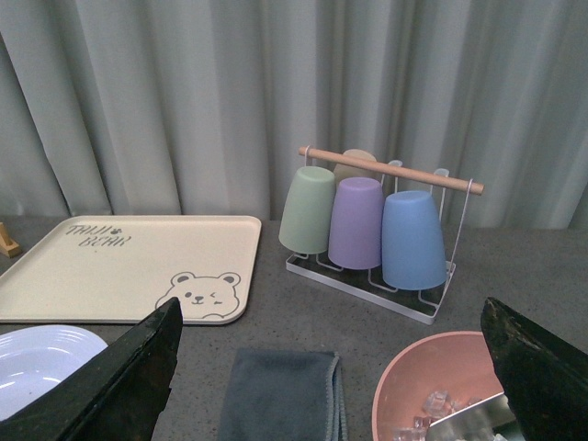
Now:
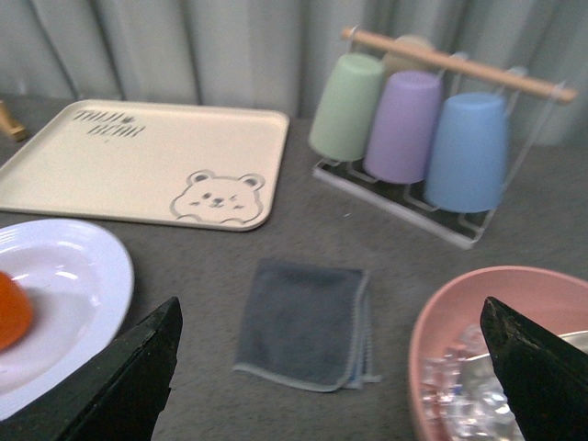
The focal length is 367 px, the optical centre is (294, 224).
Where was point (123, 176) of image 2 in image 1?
[110, 282]
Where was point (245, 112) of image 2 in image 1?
[223, 218]
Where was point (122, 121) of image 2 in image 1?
[110, 233]
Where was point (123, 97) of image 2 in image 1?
[112, 212]
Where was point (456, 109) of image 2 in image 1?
[394, 205]
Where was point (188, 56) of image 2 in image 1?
[172, 174]
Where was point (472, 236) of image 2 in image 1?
[432, 312]
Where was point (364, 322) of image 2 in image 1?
[337, 400]
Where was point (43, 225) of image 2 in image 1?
[32, 332]
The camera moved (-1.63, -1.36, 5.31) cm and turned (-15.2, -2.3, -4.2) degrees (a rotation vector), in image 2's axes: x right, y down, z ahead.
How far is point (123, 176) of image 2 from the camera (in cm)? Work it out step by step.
In image 1: (110, 282)
Lens distortion: small
Corrected for the turn = (110, 282) rotated by (15.2, 2.3, 4.2) degrees = (128, 171)
Disparity in x = 128 - 123 = 5 px, too small to triangulate
Estimated depth ≈ 51.3 cm
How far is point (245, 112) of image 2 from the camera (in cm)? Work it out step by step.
In image 1: (223, 218)
Lens distortion: small
Corrected for the turn = (223, 218) rotated by (15.2, 2.3, 4.2) degrees = (240, 113)
Disparity in x = 240 - 245 = -5 px, too small to triangulate
Estimated depth ≈ 62.3 cm
